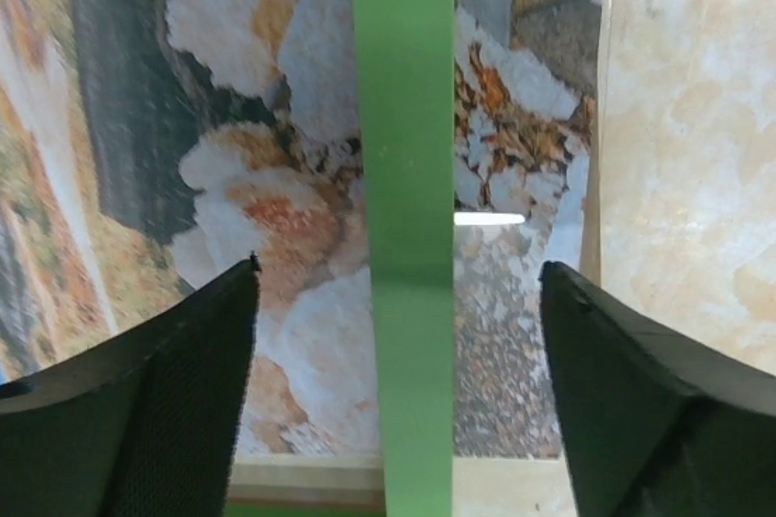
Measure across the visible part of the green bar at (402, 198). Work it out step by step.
Real size ≈ 1.9 cm
Edges: (367, 200), (452, 197)
Apparent size = sqrt((452 - 367)^2 + (200 - 197)^2) = 85 px
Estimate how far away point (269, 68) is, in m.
0.153
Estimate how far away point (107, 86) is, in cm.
15.9
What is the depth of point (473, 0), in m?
0.144
